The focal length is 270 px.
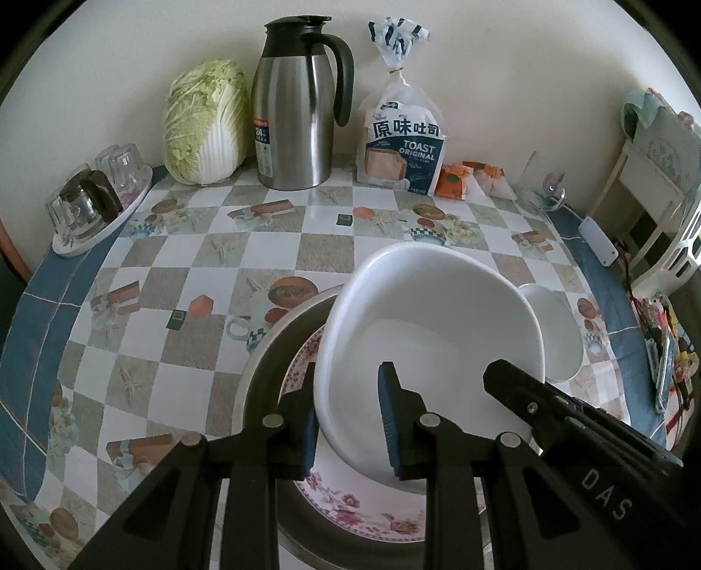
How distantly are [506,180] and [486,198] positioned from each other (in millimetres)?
70

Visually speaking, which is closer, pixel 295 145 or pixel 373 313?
pixel 373 313

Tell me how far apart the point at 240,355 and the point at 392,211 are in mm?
281

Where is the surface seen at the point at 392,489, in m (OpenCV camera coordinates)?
(0.030, 0.130, 0.152)

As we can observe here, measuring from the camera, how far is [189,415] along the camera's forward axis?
7.78 inches

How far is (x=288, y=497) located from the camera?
0.410 feet

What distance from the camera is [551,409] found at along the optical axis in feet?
0.263

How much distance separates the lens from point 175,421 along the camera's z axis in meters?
0.192

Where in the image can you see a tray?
(109, 230)

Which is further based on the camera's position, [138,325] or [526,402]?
[138,325]

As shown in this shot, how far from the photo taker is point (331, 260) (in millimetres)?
312

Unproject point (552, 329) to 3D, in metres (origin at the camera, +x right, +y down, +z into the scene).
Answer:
(0.234, 0.033, 0.245)

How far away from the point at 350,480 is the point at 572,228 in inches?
25.22

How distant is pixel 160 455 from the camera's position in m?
0.170

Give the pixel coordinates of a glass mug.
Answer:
(537, 182)

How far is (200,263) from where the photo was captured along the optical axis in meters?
0.293

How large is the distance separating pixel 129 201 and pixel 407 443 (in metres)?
0.546

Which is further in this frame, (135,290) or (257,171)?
(257,171)

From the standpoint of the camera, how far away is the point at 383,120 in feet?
1.023

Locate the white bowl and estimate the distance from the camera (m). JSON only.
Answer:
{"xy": [434, 333], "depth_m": 0.161}
